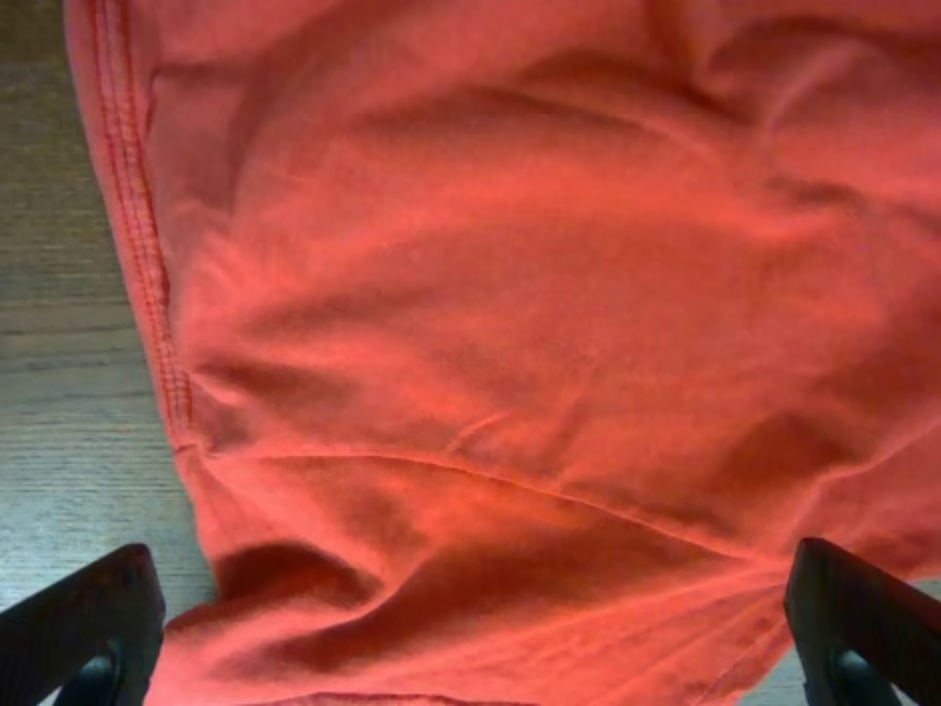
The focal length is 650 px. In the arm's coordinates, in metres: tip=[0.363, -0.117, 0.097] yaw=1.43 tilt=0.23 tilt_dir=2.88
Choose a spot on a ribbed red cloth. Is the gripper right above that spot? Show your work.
Ribbed red cloth: pixel (622, 265)
Going straight down, the gripper lands at: (467, 380)
Offset right in the picture ≈ 0.045 m
Offset up in the picture ≈ 0.036 m
Picture right, in the arm's axes = (cos(yaw), sin(yaw)) = (cos(1.43), sin(1.43)) = (0.140, 0.990)
Picture up, in the arm's axes = (-sin(yaw), cos(yaw)) = (-0.990, 0.140)
Move = offset right * picture right + offset up * picture up = 0.045 * (0.140, 0.990) + 0.036 * (-0.990, 0.140) = (-0.029, 0.050) m
New position = tip + move = (0.363, -0.117) + (-0.029, 0.050) = (0.334, -0.067) m
Length of the move = sqrt((-0.029)^2 + 0.050^2) = 0.058 m
Lined up (within 0.02 m)? 0.058 >= 0.02, so no
